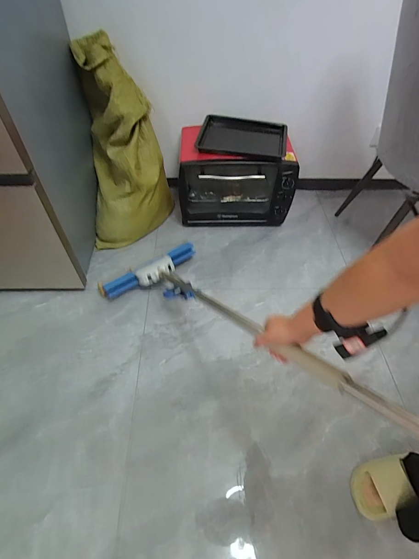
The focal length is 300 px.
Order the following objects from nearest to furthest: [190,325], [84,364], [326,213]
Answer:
[84,364]
[190,325]
[326,213]

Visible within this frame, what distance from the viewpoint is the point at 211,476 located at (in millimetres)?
757

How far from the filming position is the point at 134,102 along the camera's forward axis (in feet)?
3.312

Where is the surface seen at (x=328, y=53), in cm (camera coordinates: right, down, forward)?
(37.2, -70.8, 93.5)

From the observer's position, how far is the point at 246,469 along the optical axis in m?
0.768

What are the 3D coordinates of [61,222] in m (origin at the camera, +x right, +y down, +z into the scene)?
(-0.545, -0.211, 1.102)

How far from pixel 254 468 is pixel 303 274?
0.692 metres

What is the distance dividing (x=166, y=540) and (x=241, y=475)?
0.717 feet

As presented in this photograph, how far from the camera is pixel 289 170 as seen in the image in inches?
44.13

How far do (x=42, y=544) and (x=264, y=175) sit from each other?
1.217 metres

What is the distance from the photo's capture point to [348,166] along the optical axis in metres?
1.424

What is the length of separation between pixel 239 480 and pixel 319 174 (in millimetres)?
1304

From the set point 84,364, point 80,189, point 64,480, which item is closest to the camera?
point 64,480

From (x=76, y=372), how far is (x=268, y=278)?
73.8 centimetres

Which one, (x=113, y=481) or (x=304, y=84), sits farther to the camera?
(x=304, y=84)

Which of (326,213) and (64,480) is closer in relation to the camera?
(64,480)

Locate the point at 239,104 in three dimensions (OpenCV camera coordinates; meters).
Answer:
(0.107, -0.636, 1.084)

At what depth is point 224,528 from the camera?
2.267 feet

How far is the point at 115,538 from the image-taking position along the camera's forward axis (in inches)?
26.73

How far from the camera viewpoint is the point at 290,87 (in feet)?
3.331

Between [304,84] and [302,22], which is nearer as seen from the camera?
[302,22]

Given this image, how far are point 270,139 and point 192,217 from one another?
0.476 m

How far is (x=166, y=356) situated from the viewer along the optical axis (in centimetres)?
94.8
